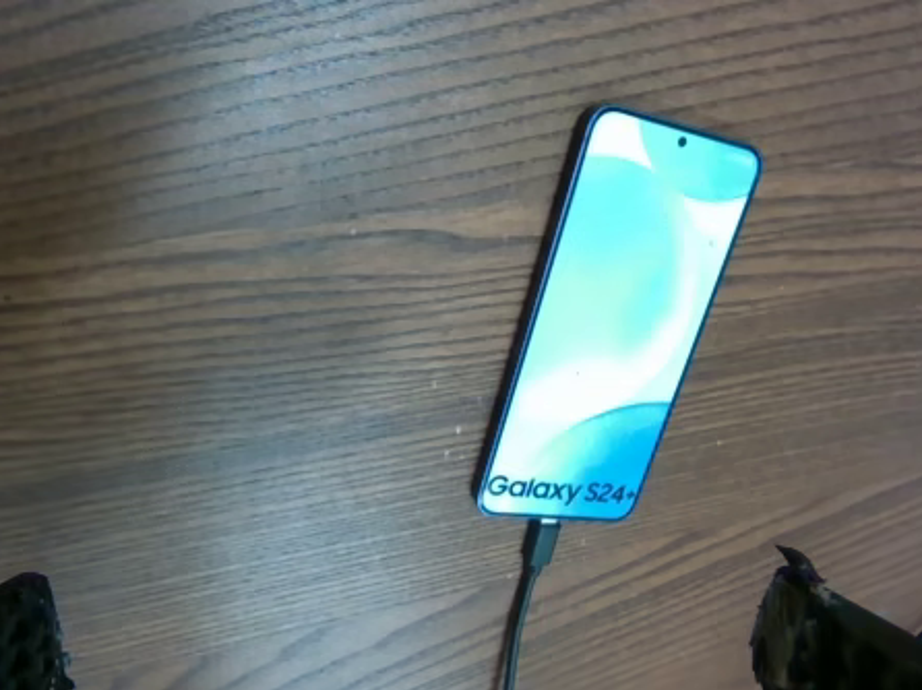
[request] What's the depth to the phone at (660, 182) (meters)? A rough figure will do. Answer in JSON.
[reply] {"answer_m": 0.24}
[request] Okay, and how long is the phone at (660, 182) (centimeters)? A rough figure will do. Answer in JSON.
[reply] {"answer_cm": 16}
